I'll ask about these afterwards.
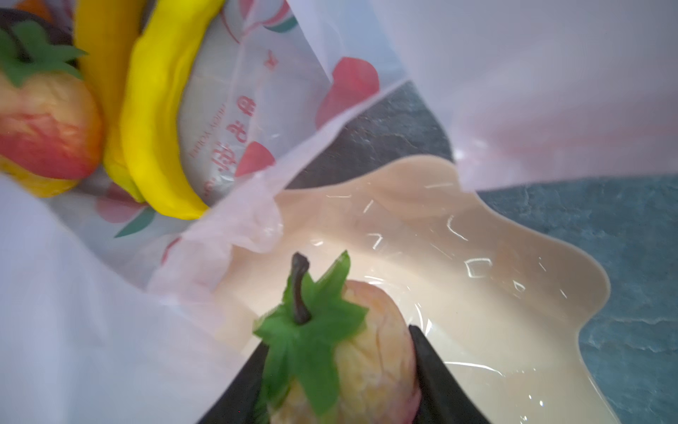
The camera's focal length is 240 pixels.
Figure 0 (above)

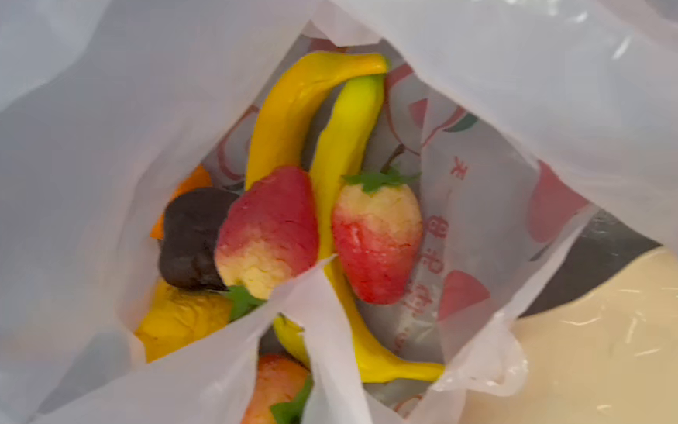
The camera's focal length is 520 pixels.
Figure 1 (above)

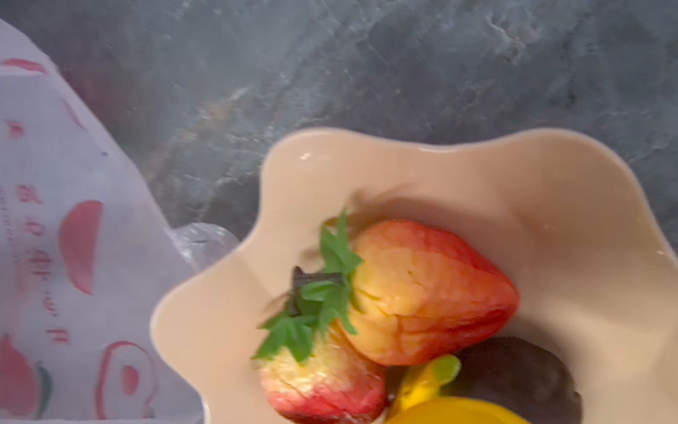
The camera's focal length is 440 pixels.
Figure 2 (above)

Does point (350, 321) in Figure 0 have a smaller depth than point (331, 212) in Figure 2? Yes.
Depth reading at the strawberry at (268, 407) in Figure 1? Around 29.9 cm.
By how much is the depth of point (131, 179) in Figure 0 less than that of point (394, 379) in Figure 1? 12.4 cm.
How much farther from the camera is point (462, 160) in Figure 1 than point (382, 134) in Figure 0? 12.5 cm.
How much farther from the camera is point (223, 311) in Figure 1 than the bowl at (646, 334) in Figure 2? 20.2 cm.
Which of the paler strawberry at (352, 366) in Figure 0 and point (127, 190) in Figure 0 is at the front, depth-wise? The paler strawberry at (352, 366) in Figure 0.
